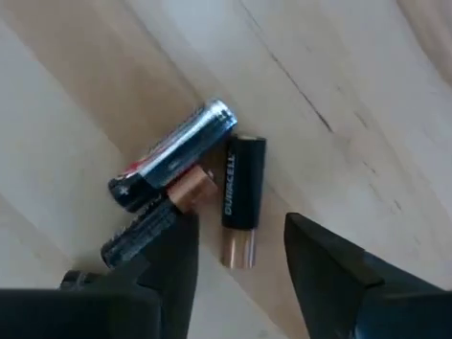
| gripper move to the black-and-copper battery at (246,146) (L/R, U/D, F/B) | right 0 in, up 1 in, forward 0 in |
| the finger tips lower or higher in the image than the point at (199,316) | higher |
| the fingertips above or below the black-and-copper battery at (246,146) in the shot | below |
